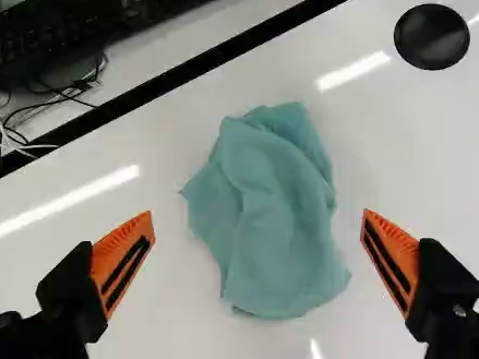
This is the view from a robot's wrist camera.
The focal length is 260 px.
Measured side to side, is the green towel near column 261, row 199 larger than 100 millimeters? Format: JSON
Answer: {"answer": true}
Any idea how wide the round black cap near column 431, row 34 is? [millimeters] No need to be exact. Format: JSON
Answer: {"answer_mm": 90}
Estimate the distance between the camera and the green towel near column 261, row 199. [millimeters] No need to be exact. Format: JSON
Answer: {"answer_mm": 273}
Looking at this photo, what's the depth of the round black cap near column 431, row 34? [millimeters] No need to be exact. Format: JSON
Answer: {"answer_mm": 328}
